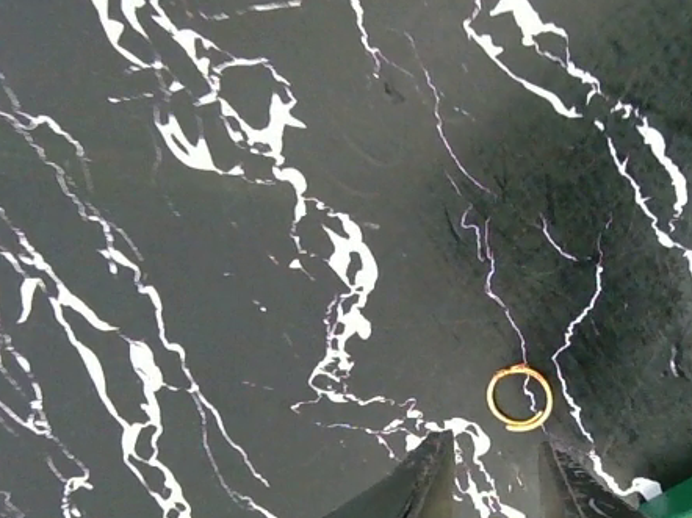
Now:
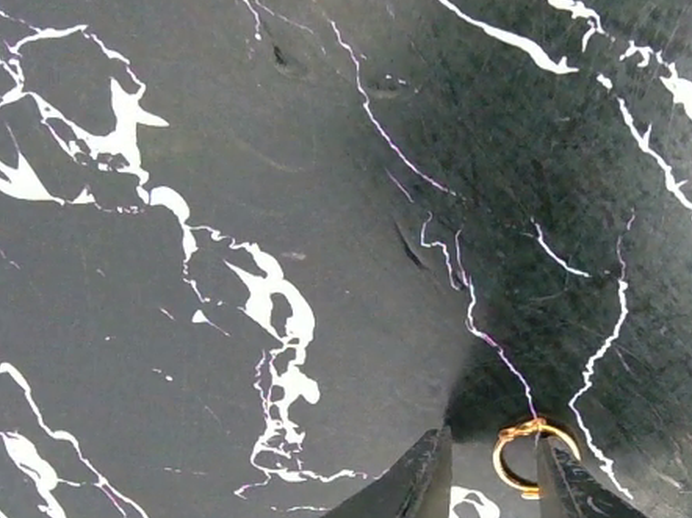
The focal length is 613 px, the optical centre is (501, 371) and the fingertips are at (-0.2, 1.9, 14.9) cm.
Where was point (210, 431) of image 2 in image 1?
[284, 354]
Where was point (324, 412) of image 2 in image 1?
[371, 347]
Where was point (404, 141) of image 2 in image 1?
[460, 152]
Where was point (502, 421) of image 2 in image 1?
[500, 365]
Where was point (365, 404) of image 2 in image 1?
[402, 343]
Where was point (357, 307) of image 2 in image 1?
[409, 267]
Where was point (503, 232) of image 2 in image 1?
[519, 222]
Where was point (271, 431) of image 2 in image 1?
[329, 358]
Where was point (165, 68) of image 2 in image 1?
[311, 90]
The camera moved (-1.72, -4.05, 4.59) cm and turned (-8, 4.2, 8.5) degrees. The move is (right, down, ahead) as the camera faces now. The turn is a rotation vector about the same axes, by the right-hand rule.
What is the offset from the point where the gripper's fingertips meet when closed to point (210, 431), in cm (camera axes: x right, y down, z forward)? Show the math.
Same point in image 1: (284, 354)
Lens distortion: small
Without the rotation = (284, 354) rotated by (8, -4.2, -8.5) degrees = (223, 303)
Shift in y = 303 - 431 = -128 px
Pixels from centre = 303 - 371 = -68 px
Depth = (focal length * move down - pixels from centre * move ahead) / shift = (613 * (-4.05) - (-68) * 4.59) / (-128) = (-2482.65 - (-312.12)) / (-128) = -2170.53 / (-128) = 17.0 cm
Right of the camera = (x - centre x) * depth / focal length = (210 - 501) * 17.0 / 613 = -8.1 cm
Down from the camera = (y - centre y) * depth / focal length = (431 - 371) * 17.0 / 613 = 1.7 cm
Offset = (right, down, depth) - fingertips = (-8.1, 1.7, 17.0) - (-0.2, 1.9, 14.9) = (-7.9, -0.2, 2.1) cm
Between the fingers? no
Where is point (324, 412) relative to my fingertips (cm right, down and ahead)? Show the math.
Same point in image 1: (371, 347)
Lens distortion: small
Without the rotation = (371, 347) rotated by (8, -4.2, -8.5) degrees = (313, 283)
Shift in y = 283 - 412 = -129 px
Pixels from centre = 283 - 371 = -88 px
Depth = (focal length * move down - pixels from centre * move ahead) / shift = (613 * (-4.05) - (-88) * 4.59) / (-129) = (-2482.65 - (-403.92)) / (-129) = -2078.73 / (-129) = 16.1 cm
Right of the camera = (x - centre x) * depth / focal length = (324 - 501) * 16.1 / 613 = -4.6 cm
Down from the camera = (y - centre y) * depth / focal length = (412 - 371) * 16.1 / 613 = 1.1 cm
Offset = (right, down, depth) - fingertips = (-4.6, 1.1, 16.1) - (-0.2, 1.9, 14.9) = (-4.4, -0.8, 1.2) cm
Between the fingers? maybe
